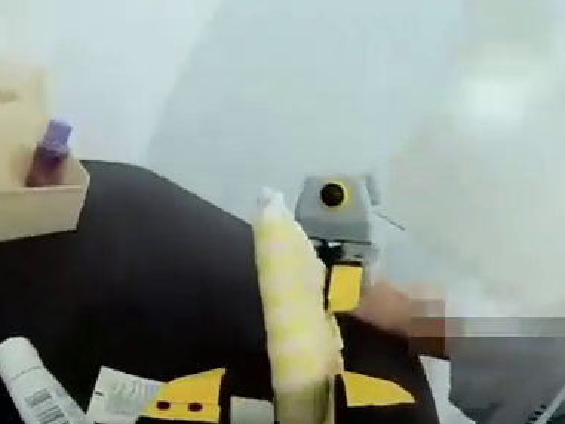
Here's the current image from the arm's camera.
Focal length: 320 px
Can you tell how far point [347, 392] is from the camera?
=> 0.085 m
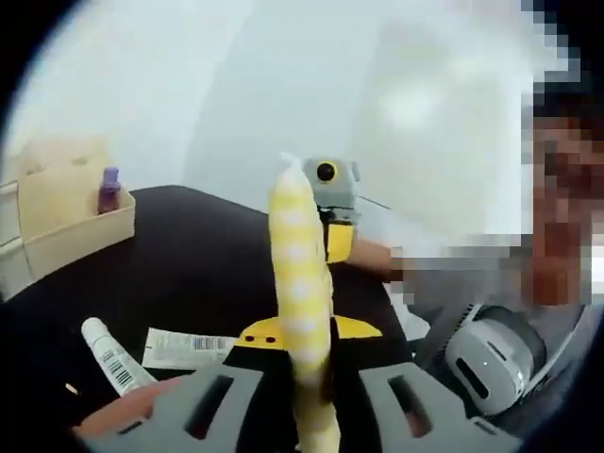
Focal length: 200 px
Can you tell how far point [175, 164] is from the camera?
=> 0.559 m
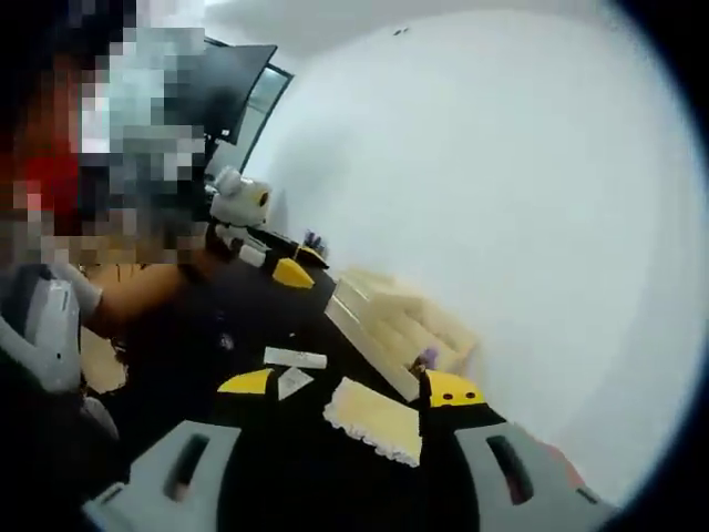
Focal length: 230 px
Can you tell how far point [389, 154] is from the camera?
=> 0.863 m
